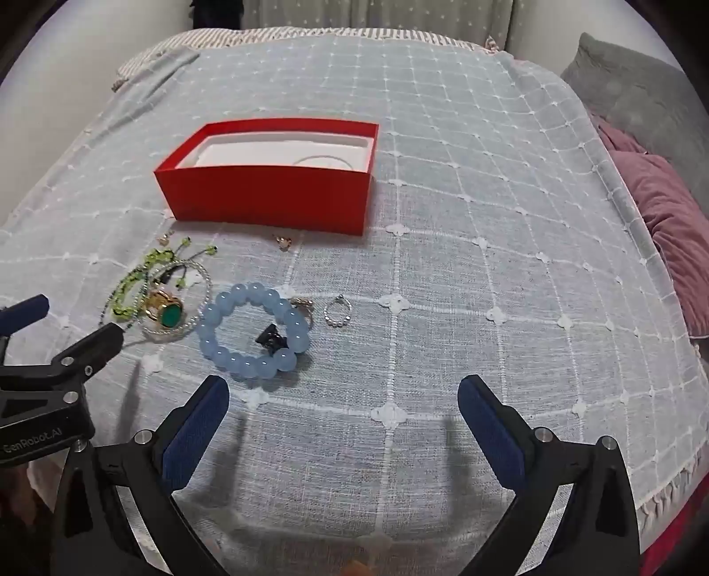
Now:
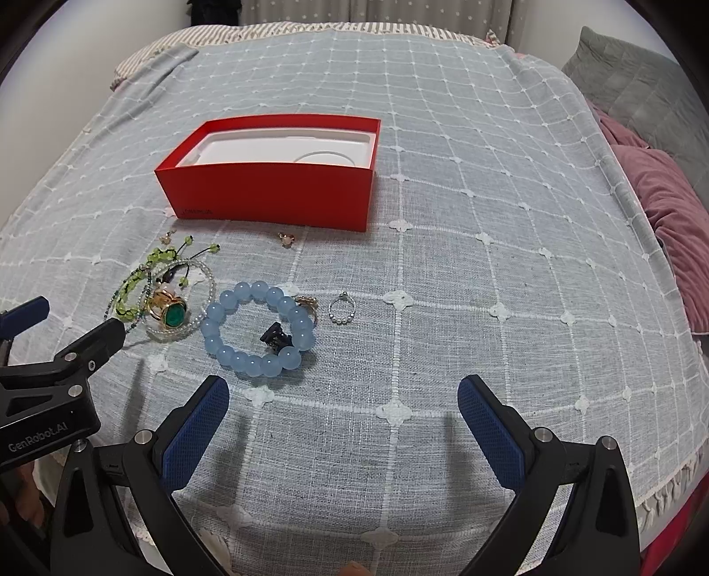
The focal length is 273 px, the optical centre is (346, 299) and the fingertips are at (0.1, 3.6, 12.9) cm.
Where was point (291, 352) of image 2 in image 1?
[286, 354]
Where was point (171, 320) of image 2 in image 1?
[167, 321]
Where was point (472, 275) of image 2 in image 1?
[469, 279]
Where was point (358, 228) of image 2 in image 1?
[355, 232]
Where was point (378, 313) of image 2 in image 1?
[374, 316]
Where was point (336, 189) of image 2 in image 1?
[332, 193]
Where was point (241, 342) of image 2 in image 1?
[236, 343]
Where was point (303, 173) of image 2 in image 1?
[300, 176]
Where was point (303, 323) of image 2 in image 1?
[299, 325]
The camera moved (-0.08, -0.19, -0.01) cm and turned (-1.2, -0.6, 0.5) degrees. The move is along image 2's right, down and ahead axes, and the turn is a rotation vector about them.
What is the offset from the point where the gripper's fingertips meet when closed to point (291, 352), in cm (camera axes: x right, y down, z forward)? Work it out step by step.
Match in image 1: (286, 354)
Lens distortion: small
Corrected for the turn = (286, 354) rotated by (1.2, 0.6, -0.5) degrees = (290, 348)
Parallax in y = 348 - 352 = -4 px, too small to triangulate
Estimated depth ~ 14.0 cm
Right of the camera = (x - centre x) * depth / focal length = (291 - 346) * 14.0 / 273 = -2.8 cm
Down from the camera = (y - centre y) * depth / focal length = (352 - 299) * 14.0 / 273 = 2.7 cm
From the fingertips = (right, down, depth) - fingertips = (-2.8, 2.7, 14.0) - (0.1, 3.6, 12.9) = (-2.9, -0.9, 1.1) cm
Between the fingers? maybe
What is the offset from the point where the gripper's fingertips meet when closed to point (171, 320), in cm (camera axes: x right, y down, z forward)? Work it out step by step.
Match in image 1: (167, 321)
Lens distortion: too large to triangulate
Estimated depth ~ 15.3 cm
Right of the camera ~ -11.5 cm
Down from the camera ~ 1.4 cm
From the fingertips = (right, down, depth) - fingertips = (-11.5, 1.4, 15.3) - (0.1, 3.6, 12.9) = (-11.6, -2.2, 2.4) cm
Between the fingers? no
